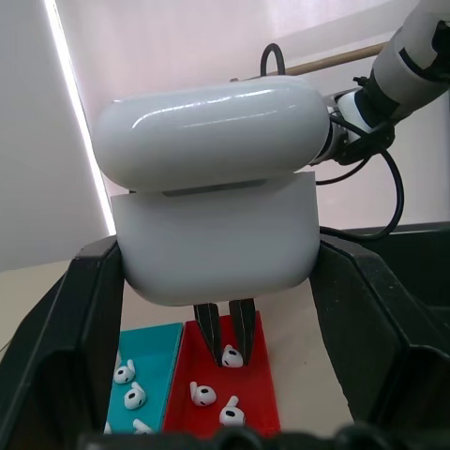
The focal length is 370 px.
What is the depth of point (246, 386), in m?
0.290
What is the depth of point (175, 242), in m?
0.087
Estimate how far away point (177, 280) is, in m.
0.088
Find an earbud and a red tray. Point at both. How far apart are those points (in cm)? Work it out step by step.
Earbud: at (202, 394), depth: about 27.8 cm
Red tray: at (248, 382), depth: about 29.4 cm
Gap across the image: about 3.8 cm
Depth gap = 29.4 - 27.8 = 1.6 cm
Distance = sqrt(gap across the image^2 + depth gap^2) = sqrt(3.8^2 + 1.6^2) = 4.1 cm
